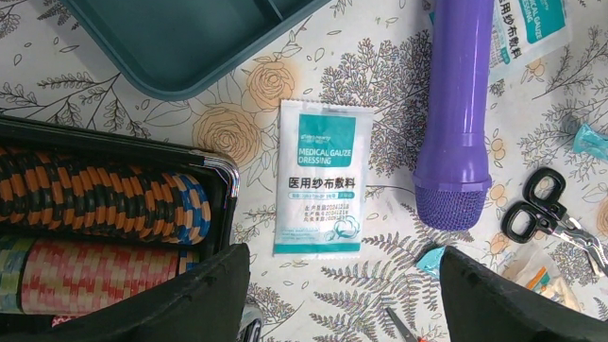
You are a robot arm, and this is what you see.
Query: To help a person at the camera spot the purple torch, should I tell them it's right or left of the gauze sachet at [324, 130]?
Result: right
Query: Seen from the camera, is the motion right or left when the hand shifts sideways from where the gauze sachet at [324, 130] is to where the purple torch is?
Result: right
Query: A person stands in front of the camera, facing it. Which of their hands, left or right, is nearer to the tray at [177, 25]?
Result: right
